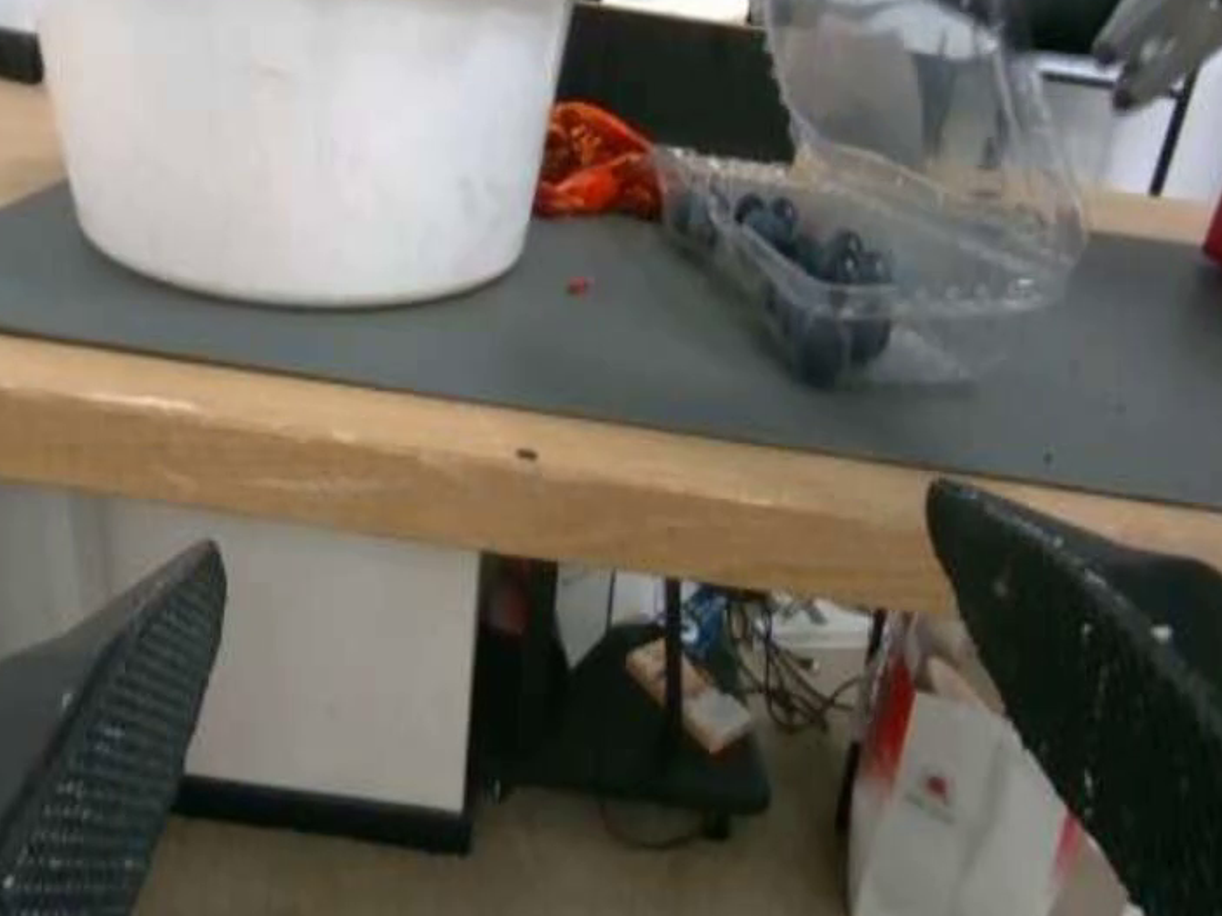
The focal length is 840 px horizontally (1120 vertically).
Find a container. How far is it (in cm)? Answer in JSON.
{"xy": [301, 120], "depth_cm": 26.5}
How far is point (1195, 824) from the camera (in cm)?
7.3
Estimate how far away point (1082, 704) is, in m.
0.088
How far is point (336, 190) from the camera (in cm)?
27.9
